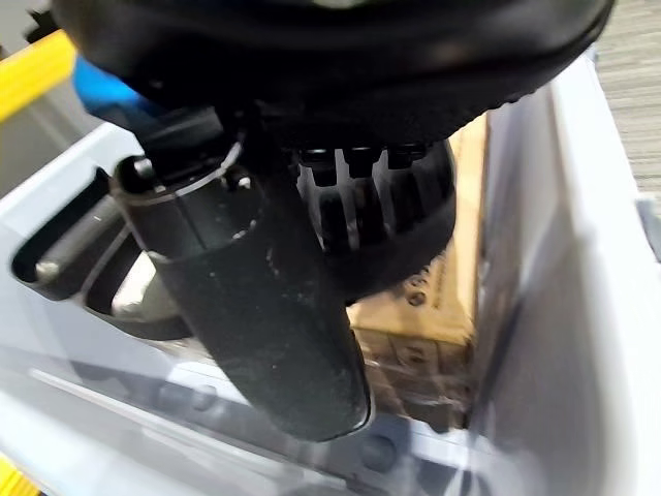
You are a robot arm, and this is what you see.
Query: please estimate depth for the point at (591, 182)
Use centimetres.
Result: 9.3 cm
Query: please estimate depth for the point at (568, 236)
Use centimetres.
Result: 9.0 cm
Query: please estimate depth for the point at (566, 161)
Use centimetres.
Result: 10.1 cm
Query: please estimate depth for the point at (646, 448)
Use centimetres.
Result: 6.2 cm
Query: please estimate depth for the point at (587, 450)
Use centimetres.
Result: 7.0 cm
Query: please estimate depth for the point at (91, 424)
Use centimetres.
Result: 15.4 cm
